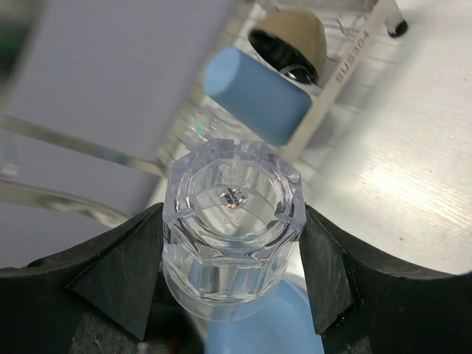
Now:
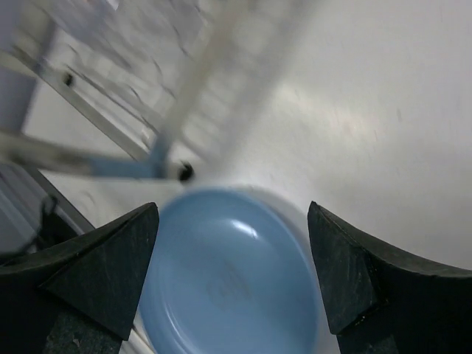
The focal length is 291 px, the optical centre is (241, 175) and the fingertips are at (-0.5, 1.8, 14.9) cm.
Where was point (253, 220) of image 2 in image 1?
[292, 300]
